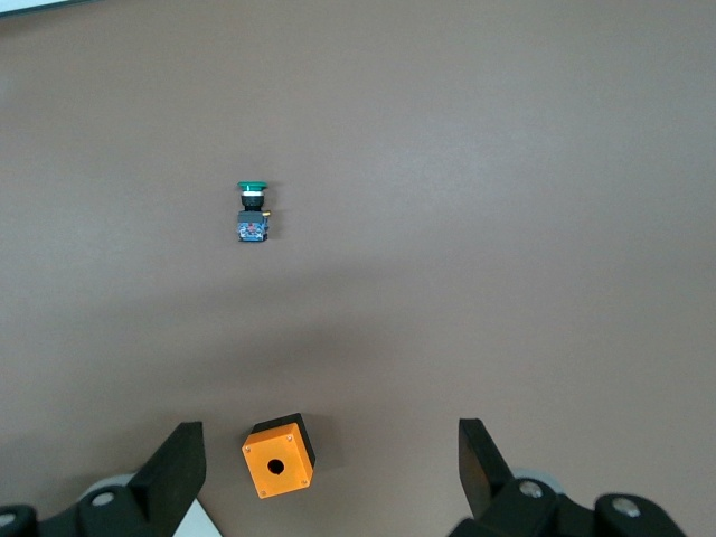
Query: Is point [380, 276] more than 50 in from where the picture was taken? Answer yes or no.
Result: No
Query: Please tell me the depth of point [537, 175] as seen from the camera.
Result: 22.6 in
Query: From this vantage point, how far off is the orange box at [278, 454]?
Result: 22.6 in
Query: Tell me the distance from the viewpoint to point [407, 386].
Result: 24.5 in
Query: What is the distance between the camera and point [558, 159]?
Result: 22.5 in
